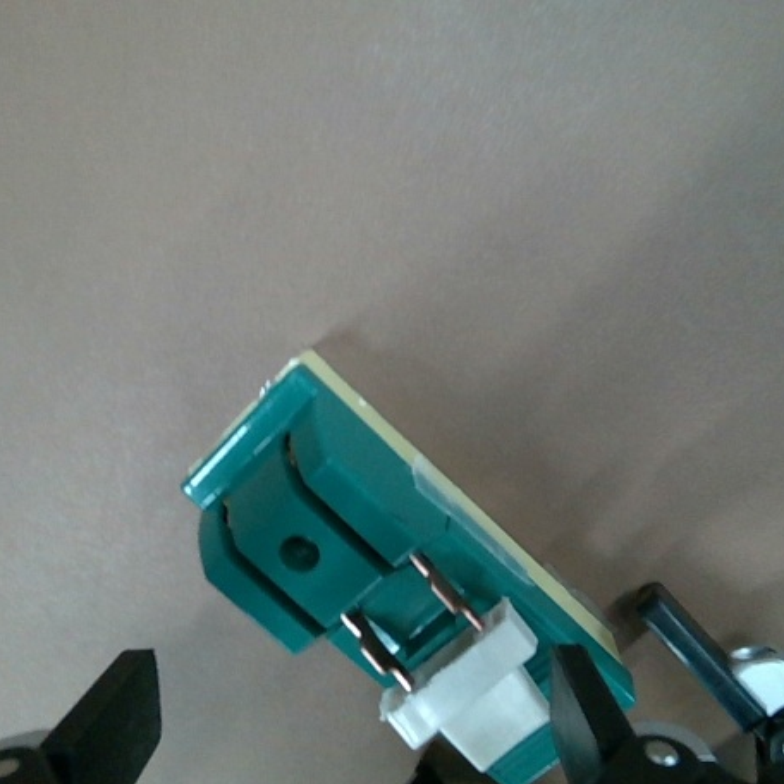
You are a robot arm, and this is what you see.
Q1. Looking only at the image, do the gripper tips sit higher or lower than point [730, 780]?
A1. In the image, the gripper tips appear higher than point [730, 780].

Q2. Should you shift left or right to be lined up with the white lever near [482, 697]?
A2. My answer: right.

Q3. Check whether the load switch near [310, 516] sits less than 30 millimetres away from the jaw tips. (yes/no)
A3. No.

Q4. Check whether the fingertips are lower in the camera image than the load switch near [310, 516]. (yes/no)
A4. Yes.

